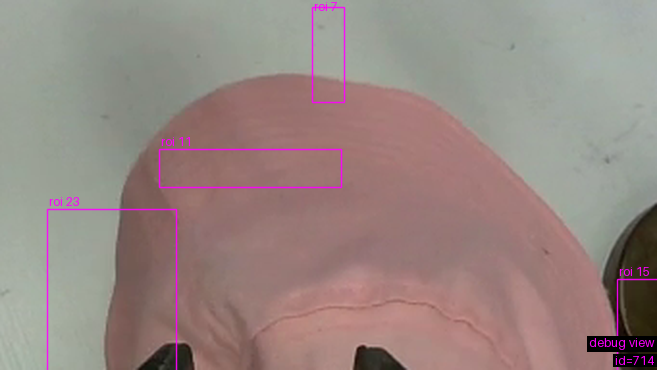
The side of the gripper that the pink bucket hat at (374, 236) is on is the right.
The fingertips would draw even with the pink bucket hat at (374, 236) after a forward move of 7.0 centimetres.
